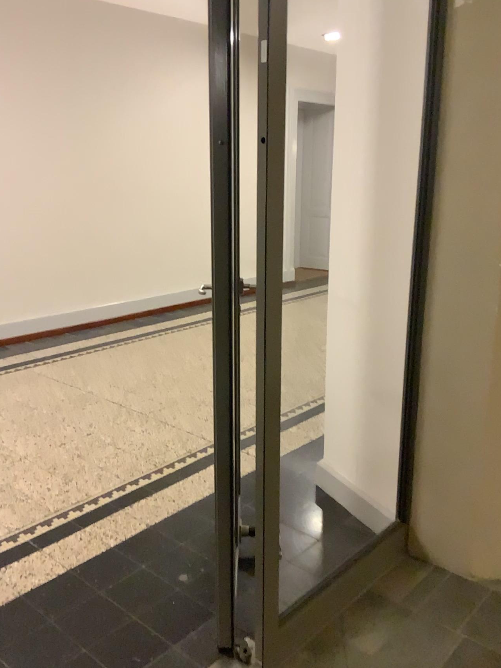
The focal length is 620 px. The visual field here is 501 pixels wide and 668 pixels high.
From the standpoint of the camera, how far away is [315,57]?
375 cm

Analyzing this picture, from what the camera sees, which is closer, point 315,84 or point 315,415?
point 315,415

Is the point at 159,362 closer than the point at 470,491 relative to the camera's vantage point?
No

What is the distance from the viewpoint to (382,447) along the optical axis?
2.58 metres

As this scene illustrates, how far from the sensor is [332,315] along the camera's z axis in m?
2.73

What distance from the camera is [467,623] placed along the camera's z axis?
2.13 meters

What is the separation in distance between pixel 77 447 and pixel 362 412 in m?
1.63

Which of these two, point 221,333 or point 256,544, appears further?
point 256,544

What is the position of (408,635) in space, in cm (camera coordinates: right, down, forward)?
(52, 99, 207)

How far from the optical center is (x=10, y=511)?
109 inches

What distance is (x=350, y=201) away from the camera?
2.64 m

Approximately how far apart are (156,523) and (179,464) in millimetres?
557

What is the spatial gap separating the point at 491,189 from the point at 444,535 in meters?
1.31

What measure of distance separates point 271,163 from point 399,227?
31.5 inches

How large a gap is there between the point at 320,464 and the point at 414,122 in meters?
1.58

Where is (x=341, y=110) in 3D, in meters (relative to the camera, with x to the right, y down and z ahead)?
(0.38, -0.93, 2.58)

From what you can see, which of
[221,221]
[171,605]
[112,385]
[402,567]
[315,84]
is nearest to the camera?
[221,221]

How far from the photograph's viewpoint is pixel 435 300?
2257mm

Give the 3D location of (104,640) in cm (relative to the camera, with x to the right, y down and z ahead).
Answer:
(-47, 99, 203)

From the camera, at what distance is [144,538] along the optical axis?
258 centimetres

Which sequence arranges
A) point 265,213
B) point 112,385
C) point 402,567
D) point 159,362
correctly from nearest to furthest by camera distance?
point 265,213 < point 402,567 < point 112,385 < point 159,362

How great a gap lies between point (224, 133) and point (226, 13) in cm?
29

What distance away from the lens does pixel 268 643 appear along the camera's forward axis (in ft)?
6.51
